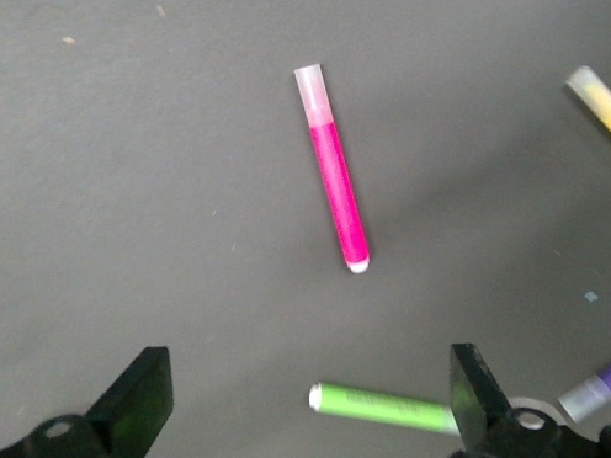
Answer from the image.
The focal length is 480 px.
<question>After going 80 mm forward, am I still short of the pink marker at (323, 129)? Yes or no?</question>
<answer>Yes</answer>
<question>From the hand camera, give the pink marker's vertical offset from the gripper centerline.</question>
<answer>Up by 91 mm</answer>
